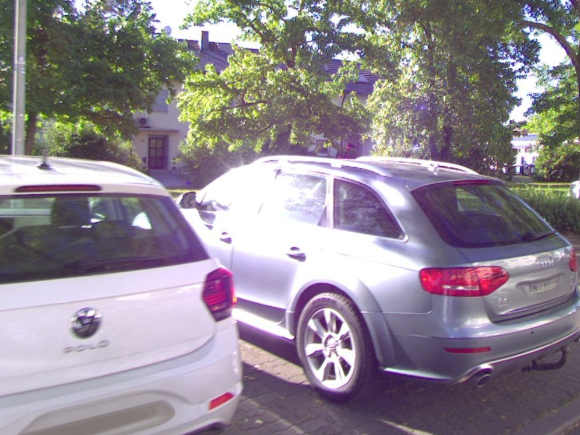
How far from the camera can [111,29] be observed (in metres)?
16.0

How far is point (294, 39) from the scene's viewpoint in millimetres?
17403

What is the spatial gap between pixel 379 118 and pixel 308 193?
20165 millimetres

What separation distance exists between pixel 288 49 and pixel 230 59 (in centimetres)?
237

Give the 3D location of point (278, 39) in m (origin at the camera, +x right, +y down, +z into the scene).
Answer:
(-0.33, -5.05, 16.69)

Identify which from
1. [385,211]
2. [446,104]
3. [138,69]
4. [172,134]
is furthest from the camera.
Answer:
[172,134]

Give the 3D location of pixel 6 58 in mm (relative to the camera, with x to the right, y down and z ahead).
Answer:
(-6606, -3577, 13562)

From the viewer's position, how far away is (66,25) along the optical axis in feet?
51.6

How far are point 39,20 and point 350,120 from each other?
34.3 feet

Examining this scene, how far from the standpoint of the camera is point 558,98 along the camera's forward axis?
106ft

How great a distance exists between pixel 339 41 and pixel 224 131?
6434mm

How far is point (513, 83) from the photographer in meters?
23.0

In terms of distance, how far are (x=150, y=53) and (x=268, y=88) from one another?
19.3 ft

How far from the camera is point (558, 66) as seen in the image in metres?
32.1

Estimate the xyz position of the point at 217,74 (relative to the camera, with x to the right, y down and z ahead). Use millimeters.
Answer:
(-2178, -4140, 17251)

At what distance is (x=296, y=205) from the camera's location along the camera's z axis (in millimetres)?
4193

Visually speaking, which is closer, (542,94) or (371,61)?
(371,61)

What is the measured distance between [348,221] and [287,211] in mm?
563

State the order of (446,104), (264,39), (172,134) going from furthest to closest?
1. (172,134)
2. (446,104)
3. (264,39)

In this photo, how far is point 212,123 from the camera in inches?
791

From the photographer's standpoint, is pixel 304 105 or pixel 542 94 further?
pixel 542 94

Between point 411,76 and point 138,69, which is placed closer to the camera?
point 138,69

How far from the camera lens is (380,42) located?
63.2ft
